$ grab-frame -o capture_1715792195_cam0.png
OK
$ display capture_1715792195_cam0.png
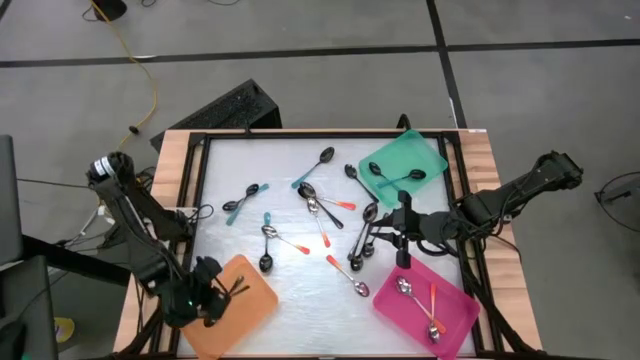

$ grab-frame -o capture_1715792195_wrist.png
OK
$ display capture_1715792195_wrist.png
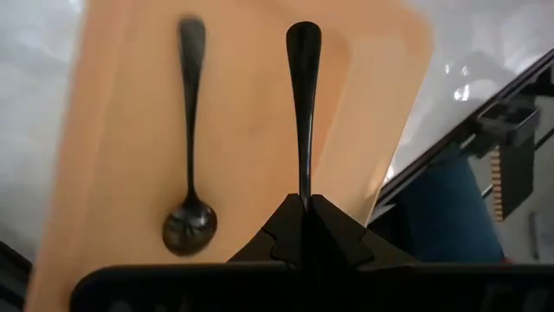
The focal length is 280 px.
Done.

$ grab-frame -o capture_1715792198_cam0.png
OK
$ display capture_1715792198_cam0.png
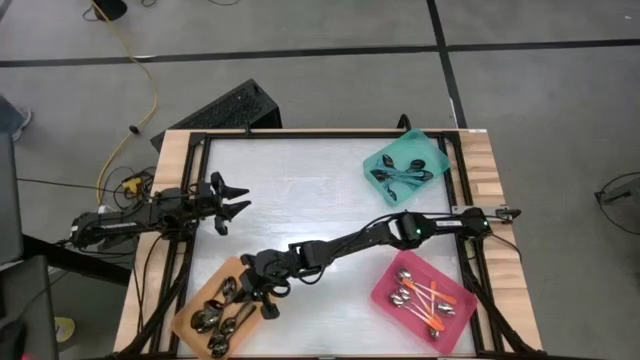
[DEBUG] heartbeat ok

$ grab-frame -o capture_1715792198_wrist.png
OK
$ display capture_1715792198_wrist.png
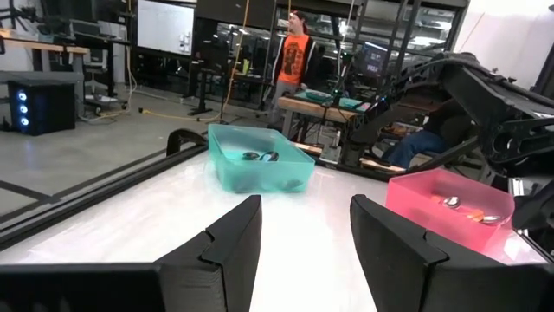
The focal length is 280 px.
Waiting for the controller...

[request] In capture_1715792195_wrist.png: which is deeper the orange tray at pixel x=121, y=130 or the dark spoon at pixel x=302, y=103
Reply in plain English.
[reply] The orange tray, I'd say.
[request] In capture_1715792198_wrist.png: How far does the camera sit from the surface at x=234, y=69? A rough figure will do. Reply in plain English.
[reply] Close to 408 cm.
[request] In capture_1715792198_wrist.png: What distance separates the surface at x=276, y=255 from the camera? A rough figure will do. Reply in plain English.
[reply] 37 cm or so.
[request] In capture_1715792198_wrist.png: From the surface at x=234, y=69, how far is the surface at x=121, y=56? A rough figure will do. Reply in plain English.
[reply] I'd say 194 cm.
